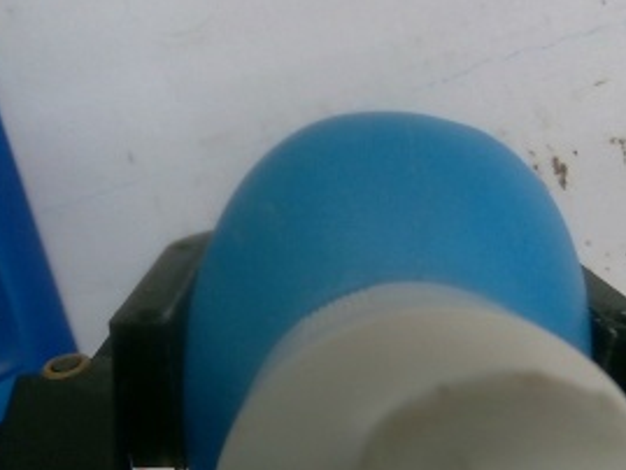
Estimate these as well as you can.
Depth estimate for point 217,164, please. I need it in inches. Number only.
10.1
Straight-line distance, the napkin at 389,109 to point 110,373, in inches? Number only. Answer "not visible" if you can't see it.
not visible
Point 203,201 — depth, in inches? Number only.
10.1
